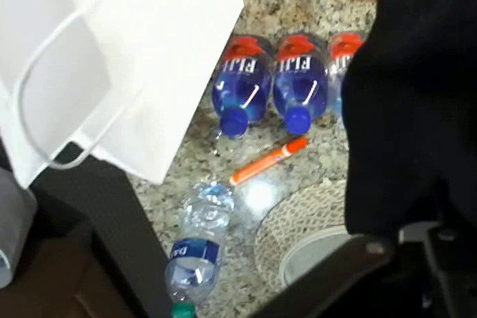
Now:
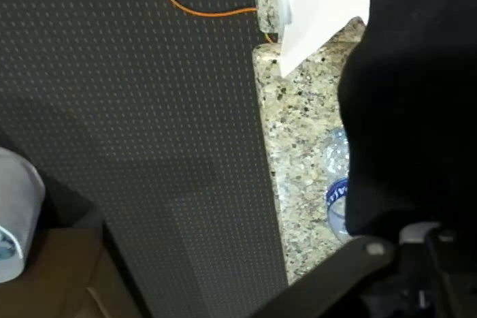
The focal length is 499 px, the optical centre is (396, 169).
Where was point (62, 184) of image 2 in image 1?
[52, 197]
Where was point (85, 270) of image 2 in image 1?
[73, 278]
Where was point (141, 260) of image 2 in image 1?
[132, 266]
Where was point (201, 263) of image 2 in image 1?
hidden
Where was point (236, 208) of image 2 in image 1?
hidden
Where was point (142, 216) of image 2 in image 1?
[129, 226]
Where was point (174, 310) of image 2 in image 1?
[168, 312]
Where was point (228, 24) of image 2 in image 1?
hidden
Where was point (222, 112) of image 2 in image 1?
hidden
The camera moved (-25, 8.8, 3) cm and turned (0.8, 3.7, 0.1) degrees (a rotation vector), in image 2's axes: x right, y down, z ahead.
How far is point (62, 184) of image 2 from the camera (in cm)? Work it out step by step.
In image 1: (52, 197)
Lens distortion: small
Without the rotation = (52, 197) rotated by (-0.8, -3.7, -0.1) degrees = (2, 206)
Shift in x = 2 − 62 = -60 px
Pixels from centre = 2 − 396 = -394 px
Depth = (focal length × move right − pixels from centre × move ahead) / shift = (499 × (-25) − (-394) × 3) / (-60) = (-12475 − (-1182)) / (-60) = -11293 / (-60) = 188.2 cm
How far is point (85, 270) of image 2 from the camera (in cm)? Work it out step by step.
In image 1: (73, 278)
Lens distortion: small
Without the rotation = (73, 278) rotated by (-0.8, -3.7, -0.1) degrees = (24, 291)
Shift in x = 24 − 85 = -61 px
Pixels from centre = 24 − 396 = -372 px
Depth = (focal length × move right − pixels from centre × move ahead) / shift = (499 × (-25) − (-372) × 3) / (-61) = (-12475 − (-1116)) / (-61) = -11359 / (-61) = 186.2 cm
